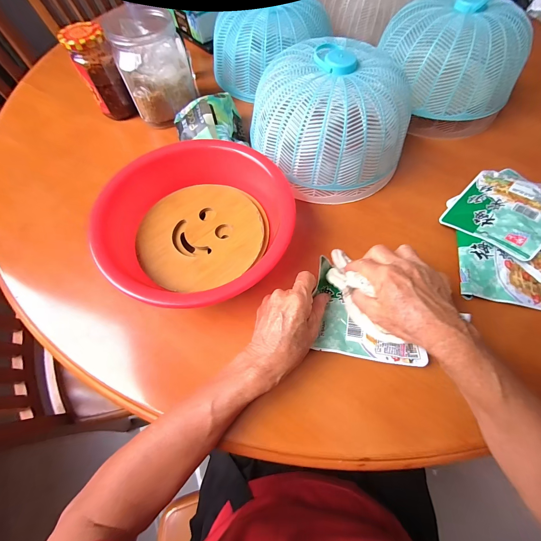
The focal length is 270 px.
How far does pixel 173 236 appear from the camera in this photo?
1.138 ft

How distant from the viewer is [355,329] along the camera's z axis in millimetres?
310

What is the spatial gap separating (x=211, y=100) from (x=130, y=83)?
13.5cm

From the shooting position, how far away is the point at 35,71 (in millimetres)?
571

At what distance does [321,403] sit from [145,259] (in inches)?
10.46

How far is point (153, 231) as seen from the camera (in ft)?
1.136

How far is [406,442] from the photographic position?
273mm

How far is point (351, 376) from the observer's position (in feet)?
0.959

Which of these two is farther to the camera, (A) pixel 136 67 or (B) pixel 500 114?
(B) pixel 500 114

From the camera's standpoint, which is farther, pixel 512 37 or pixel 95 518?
pixel 512 37

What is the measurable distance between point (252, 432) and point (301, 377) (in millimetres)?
75

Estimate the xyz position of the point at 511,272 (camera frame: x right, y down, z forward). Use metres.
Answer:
(0.301, 0.003, 0.332)

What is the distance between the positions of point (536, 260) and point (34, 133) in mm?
808

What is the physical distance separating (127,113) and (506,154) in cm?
67.6

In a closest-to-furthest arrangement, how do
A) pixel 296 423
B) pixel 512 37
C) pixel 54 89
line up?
pixel 296 423, pixel 512 37, pixel 54 89

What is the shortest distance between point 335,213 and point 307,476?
0.403 m

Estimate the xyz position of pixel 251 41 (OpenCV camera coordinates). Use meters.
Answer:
(-0.032, -0.389, 0.453)

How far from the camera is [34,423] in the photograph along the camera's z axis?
522 mm

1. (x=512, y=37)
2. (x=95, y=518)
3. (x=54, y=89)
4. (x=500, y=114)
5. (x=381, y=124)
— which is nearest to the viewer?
(x=95, y=518)

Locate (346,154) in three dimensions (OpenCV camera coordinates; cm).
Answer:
(9.8, -14.9, 34.4)

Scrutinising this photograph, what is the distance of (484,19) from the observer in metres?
0.373

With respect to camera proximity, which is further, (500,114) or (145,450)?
(500,114)

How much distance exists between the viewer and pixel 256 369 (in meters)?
0.254
